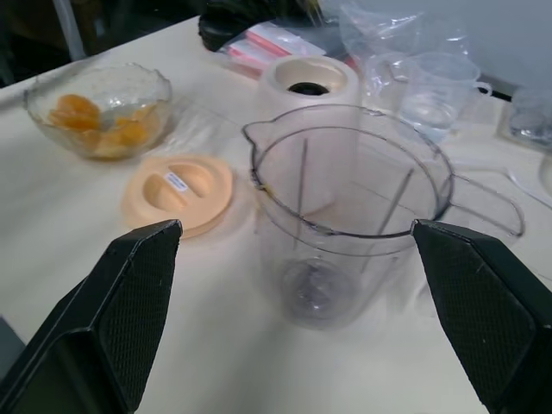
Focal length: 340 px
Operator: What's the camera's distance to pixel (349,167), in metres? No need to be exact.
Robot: 0.30 metres
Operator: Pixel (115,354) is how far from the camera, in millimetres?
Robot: 60 millimetres
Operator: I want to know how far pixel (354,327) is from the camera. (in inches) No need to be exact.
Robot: 13 inches
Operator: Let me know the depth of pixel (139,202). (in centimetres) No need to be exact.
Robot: 39 centimetres
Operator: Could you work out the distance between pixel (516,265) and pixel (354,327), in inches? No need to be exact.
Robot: 11 inches
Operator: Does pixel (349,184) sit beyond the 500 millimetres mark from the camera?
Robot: Nope
